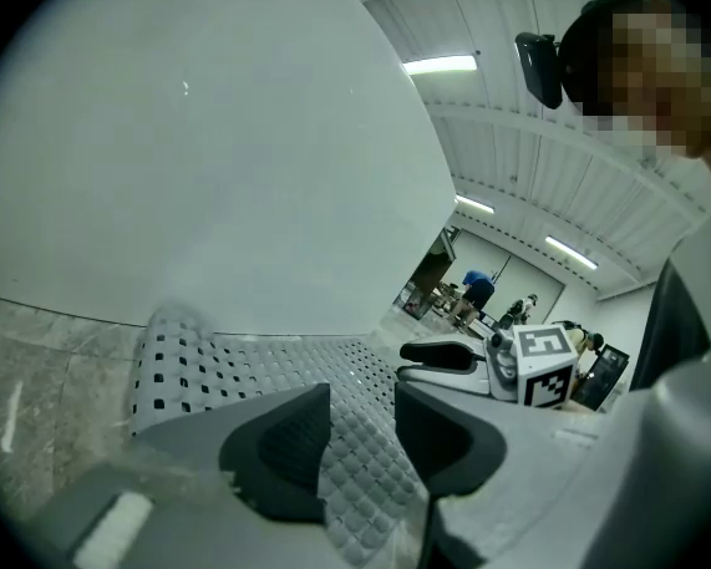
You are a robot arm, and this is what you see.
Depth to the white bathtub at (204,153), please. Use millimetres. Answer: 154 mm
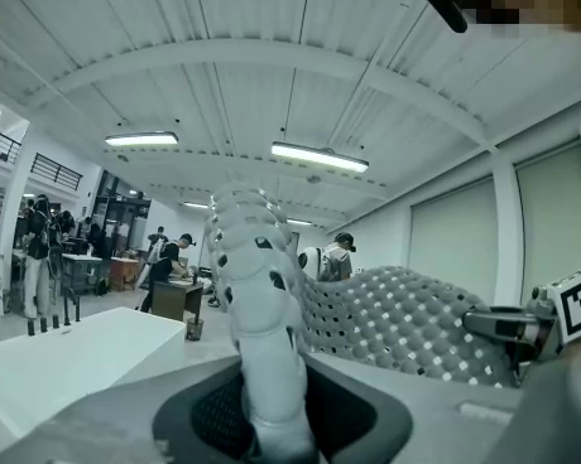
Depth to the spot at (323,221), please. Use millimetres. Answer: 4820 mm
